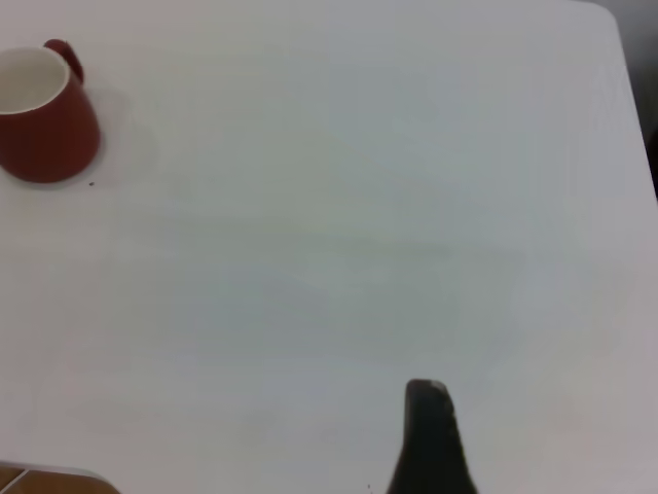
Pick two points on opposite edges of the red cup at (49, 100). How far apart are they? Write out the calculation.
Actual size: about 12.3 cm
Edge pixels: (49, 40), (49, 181)
Apparent size = 181 - 40 = 141 px
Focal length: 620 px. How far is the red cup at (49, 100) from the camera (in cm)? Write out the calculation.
Distance from the camera = focal length * actual size / apparent size = 620 * 12.3 / 141 = 54.1 cm
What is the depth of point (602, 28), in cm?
68.8
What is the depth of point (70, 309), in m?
0.504
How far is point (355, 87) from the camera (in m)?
0.633
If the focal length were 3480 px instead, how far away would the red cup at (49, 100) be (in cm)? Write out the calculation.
Distance from the camera = focal length * actual size / apparent size = 3480 * 12.3 / 141 = 303.6 cm
